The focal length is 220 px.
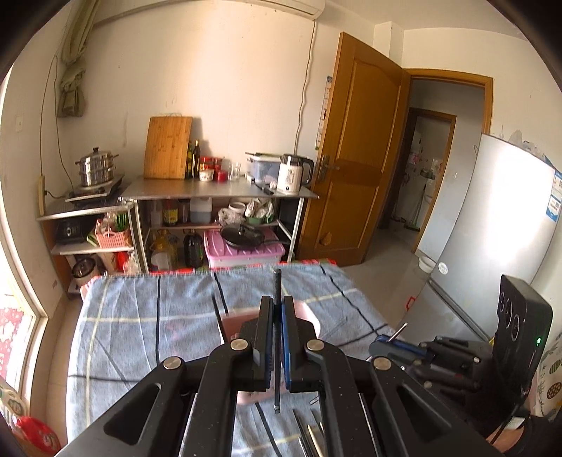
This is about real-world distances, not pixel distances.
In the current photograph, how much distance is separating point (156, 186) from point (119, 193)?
0.25 metres

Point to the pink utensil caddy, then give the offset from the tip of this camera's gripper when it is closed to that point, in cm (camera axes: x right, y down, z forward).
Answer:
(311, 315), offset (5.3, 7.8, 21.0)

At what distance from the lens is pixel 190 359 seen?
350 mm

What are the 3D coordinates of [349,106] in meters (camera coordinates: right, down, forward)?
(0.483, -0.952, 1.194)

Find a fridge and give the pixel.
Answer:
[491, 239]

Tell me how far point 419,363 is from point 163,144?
5.218 ft

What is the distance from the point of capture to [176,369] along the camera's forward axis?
2.39 inches

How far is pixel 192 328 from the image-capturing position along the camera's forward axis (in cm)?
41.4

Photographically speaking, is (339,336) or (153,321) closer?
(153,321)

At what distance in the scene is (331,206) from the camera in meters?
1.60

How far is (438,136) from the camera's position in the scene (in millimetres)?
2256

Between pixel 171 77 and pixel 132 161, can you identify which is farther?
pixel 132 161

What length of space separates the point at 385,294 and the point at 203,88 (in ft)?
7.34

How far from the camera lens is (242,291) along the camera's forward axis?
544 millimetres

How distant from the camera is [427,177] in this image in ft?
10.13

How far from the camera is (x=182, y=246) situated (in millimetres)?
1598

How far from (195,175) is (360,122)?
124.3 centimetres

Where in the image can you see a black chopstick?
(277, 281)

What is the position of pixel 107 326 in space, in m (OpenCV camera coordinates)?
(-0.385, 0.180, 0.348)

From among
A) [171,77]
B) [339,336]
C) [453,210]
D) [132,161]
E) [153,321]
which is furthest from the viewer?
[453,210]
